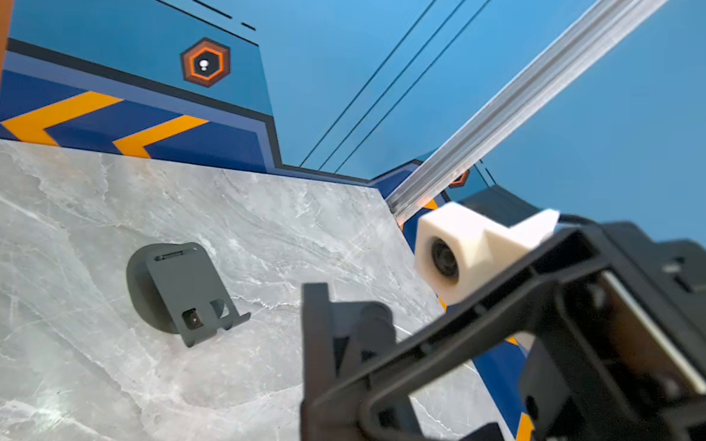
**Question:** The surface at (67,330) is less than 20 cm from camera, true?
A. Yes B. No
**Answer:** B

